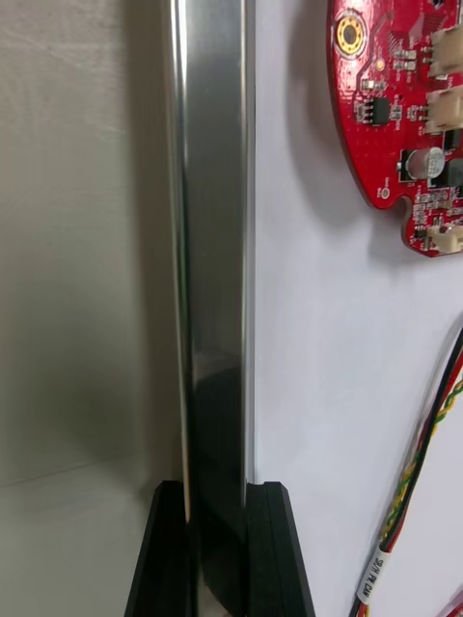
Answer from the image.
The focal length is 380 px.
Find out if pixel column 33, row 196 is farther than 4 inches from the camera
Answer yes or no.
no
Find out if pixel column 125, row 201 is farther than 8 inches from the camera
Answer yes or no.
no
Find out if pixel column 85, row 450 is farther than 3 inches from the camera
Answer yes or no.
yes
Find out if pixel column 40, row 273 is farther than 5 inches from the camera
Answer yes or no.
no
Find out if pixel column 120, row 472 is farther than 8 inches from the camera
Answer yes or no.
no
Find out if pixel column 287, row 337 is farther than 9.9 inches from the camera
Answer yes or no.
no
